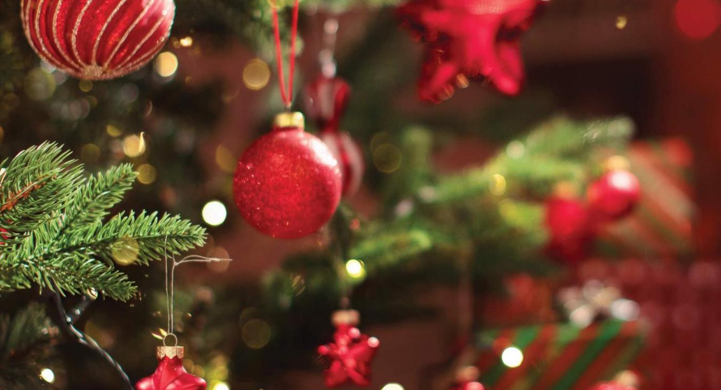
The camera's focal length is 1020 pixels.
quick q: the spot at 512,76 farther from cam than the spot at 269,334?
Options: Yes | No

No

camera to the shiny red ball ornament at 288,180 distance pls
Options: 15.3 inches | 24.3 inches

24.3 inches

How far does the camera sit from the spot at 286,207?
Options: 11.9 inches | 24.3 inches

24.3 inches

